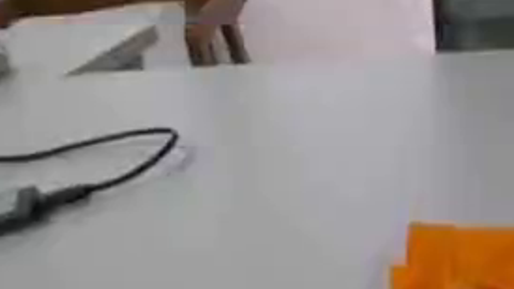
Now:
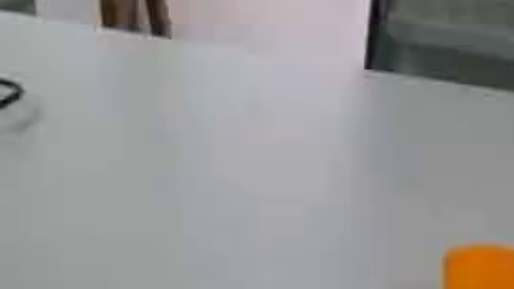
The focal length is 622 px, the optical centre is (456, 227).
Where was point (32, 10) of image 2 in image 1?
[141, 65]
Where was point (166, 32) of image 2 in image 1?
[246, 59]
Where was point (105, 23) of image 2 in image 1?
[195, 63]
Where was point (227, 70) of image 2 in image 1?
[330, 81]
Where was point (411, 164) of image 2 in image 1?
out of view
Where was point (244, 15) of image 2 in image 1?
[309, 28]
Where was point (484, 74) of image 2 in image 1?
out of view
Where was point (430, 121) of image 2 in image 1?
out of view
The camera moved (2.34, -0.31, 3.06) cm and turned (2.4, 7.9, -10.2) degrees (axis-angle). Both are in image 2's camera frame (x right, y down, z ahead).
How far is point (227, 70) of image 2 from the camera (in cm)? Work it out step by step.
In image 1: (330, 81)
Lens distortion: small
Corrected for the turn = (330, 81) rotated by (-2.4, -7.9, 10.2) degrees = (267, 75)
Disparity in x = 267 - 227 = 40 px
Pixels from centre = 267 - 456 = -189 px
Depth = (focal length · move right - pixels from centre · move ahead) / disparity = (622 · 2.34 - (-189) · 3.06) / 40 = (1455.48 - (-578.34)) / 40 = 2033.82 / 40 = 50.8 cm
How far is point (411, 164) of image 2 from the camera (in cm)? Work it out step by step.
In image 1: out of view, so can't triangulate
Depth by eye ≈ 40.2 cm
